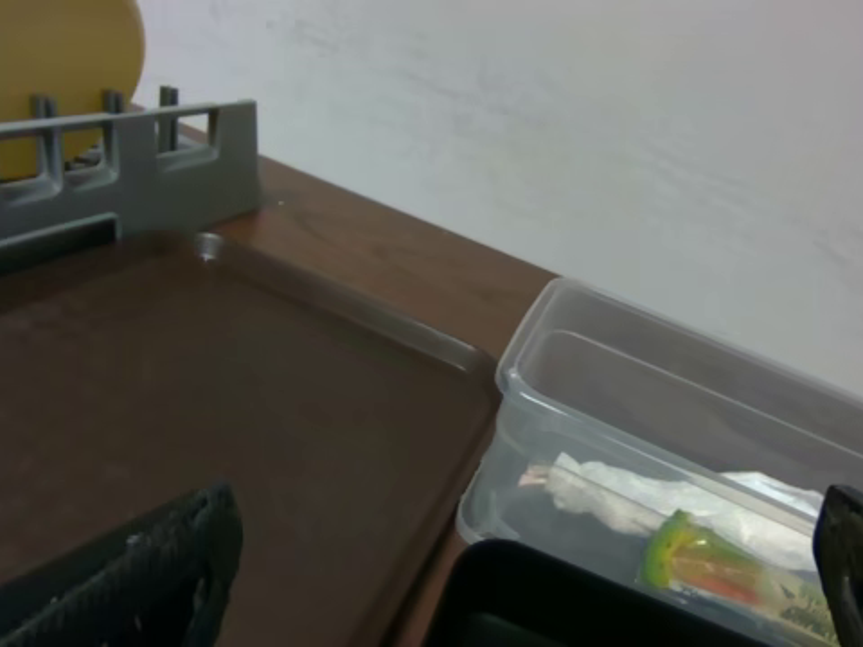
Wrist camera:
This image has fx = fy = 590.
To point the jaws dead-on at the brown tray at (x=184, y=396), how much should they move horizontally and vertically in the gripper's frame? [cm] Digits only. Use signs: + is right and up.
-18.7, -10.0
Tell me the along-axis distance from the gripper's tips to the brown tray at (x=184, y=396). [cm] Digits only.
20.1
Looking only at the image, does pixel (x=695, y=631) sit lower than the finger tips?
yes
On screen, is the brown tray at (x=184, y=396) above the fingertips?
yes
